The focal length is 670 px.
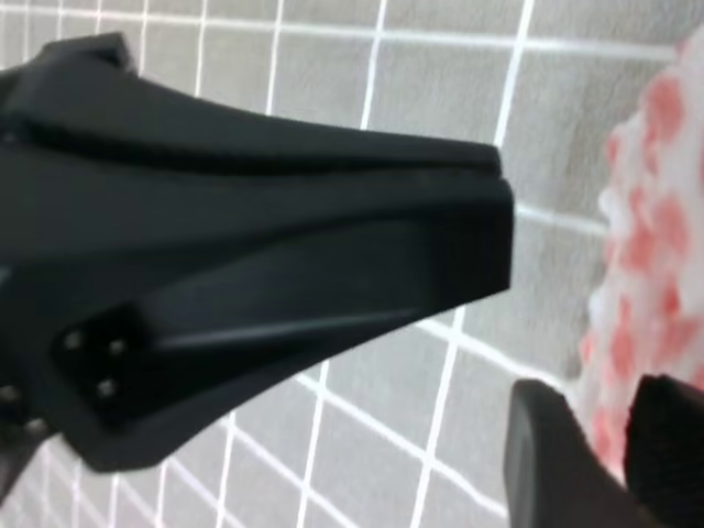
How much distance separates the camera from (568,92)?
149mm

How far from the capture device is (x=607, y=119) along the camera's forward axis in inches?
5.61

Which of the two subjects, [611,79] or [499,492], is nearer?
[611,79]

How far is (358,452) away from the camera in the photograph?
215 mm

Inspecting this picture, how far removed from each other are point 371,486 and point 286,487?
0.05 m

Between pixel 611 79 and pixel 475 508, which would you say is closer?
pixel 611 79

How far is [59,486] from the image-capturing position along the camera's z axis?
426 mm

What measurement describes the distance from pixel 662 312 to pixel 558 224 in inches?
1.18

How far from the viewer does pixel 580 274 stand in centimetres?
15.1

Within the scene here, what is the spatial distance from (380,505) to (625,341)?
0.328 feet

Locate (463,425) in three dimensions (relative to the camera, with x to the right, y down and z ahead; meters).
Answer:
(0.033, 0.038, 0.181)

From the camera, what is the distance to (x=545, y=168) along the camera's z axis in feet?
0.51

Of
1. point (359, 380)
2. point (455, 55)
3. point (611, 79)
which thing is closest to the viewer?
point (611, 79)

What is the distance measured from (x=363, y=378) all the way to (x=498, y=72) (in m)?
0.10

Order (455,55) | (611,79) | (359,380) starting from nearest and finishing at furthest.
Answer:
1. (611,79)
2. (455,55)
3. (359,380)

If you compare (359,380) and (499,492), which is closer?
(499,492)

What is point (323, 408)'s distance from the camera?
0.23 m

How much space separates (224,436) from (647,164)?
19.6cm

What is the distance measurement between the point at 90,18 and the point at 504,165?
0.25m

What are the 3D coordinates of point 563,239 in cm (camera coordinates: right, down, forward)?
(5.1, -1.0, 15.3)

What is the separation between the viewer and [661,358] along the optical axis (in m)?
0.14

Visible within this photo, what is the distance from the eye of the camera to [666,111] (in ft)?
0.44

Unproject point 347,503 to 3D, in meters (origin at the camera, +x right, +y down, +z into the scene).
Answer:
(0.002, 0.073, 0.222)
